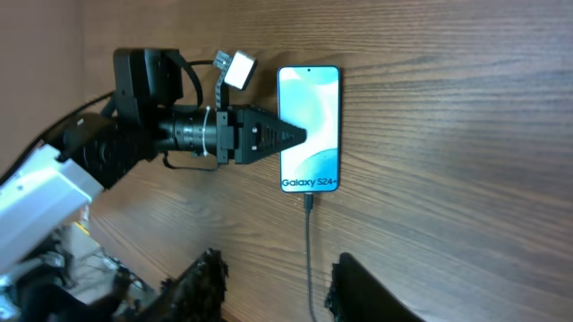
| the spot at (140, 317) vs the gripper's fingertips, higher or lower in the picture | Lower |
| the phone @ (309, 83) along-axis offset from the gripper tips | 11.7 inches |
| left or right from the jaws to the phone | Right |
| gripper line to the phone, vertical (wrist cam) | 0.3 inches up |
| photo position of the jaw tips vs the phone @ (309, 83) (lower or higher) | Lower |
